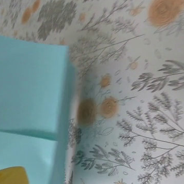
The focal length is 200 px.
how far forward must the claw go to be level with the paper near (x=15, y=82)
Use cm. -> 11.7 cm
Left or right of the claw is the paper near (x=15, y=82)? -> left
